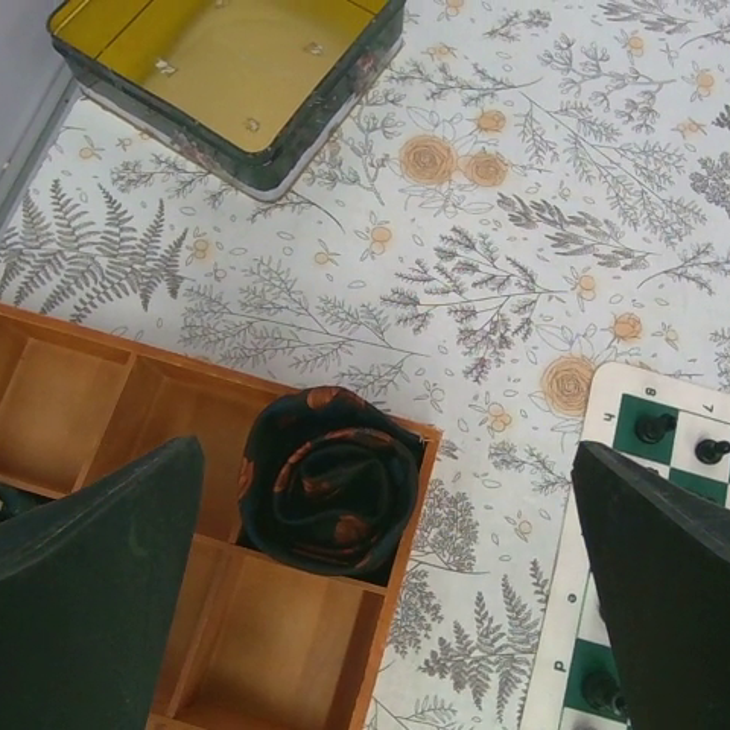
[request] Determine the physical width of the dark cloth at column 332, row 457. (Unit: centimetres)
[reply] Best guess: 8.6 centimetres.
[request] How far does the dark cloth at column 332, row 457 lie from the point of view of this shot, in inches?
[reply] Somewhere near 13.2 inches.
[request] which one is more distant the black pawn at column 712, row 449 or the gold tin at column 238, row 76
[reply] Probably the gold tin.
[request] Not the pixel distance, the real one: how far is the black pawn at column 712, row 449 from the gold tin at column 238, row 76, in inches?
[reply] Around 15.8 inches, point to point.
